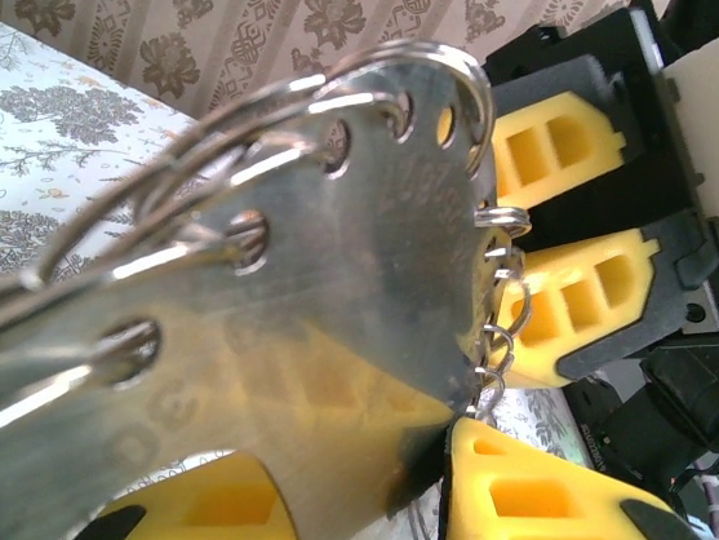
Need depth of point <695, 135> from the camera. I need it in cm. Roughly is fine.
12 cm.
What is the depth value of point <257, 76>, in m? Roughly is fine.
0.57 m.
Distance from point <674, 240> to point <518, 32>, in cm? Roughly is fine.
49 cm.
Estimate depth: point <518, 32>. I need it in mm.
532 mm.
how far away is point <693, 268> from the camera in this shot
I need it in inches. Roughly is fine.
5 in.
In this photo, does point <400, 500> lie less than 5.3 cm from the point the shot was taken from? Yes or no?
No.
